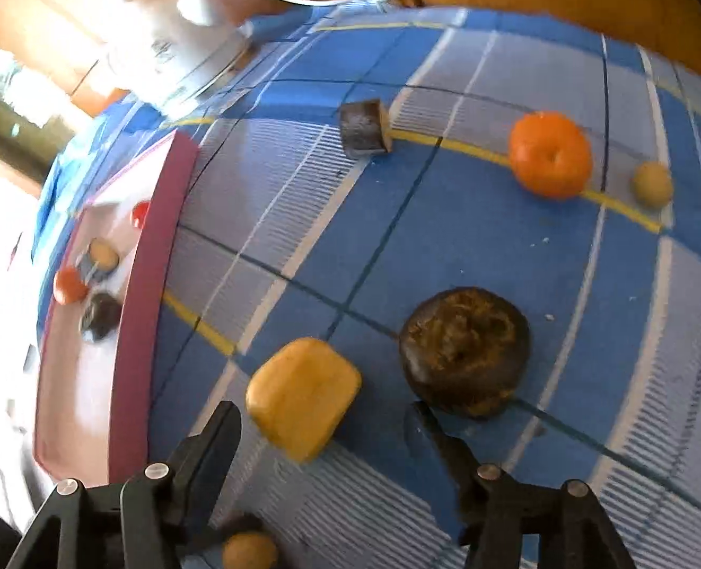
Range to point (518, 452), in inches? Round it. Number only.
4
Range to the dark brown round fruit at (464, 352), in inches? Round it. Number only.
4
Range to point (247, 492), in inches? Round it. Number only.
5
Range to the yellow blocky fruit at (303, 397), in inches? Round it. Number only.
4
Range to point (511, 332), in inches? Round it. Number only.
4
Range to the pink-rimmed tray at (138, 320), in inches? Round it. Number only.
7
